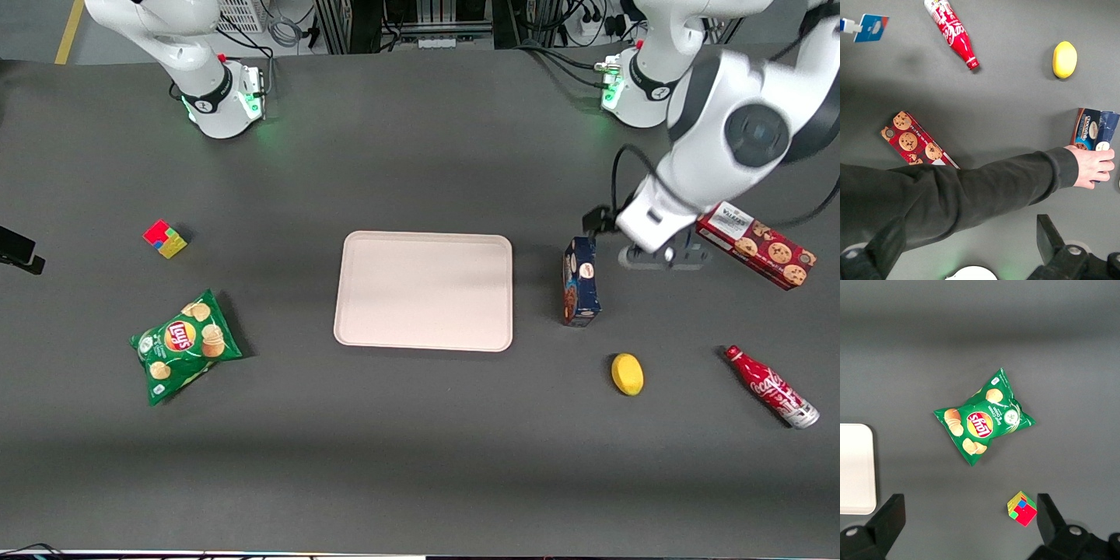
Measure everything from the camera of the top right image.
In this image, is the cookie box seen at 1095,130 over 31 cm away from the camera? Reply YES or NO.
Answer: YES.
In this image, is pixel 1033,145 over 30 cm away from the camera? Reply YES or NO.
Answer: YES.
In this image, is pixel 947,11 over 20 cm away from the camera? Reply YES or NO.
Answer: YES.
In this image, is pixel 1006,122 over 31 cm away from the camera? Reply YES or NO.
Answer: YES.
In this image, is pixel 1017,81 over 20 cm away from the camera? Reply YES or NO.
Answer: YES.
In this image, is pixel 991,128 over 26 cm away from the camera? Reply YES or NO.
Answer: YES.
